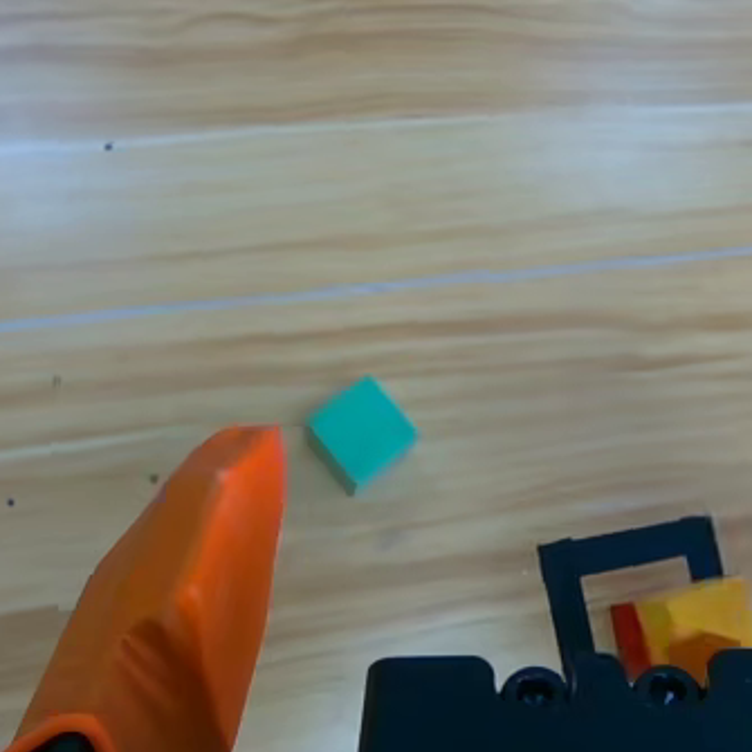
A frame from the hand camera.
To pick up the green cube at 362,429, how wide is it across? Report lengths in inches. I'd say 1.7 inches.
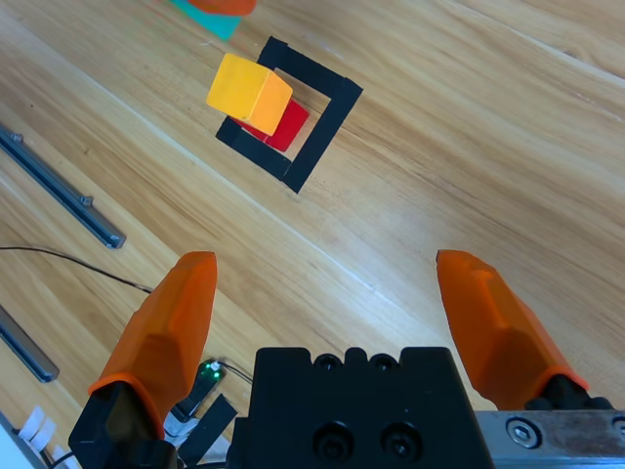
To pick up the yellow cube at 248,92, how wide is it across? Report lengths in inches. I'd say 2.1 inches.
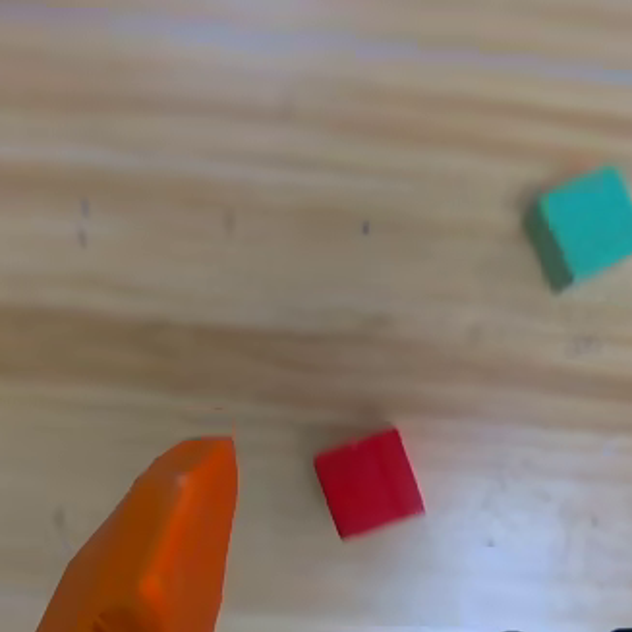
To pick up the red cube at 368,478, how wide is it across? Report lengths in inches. I'd say 1.5 inches.
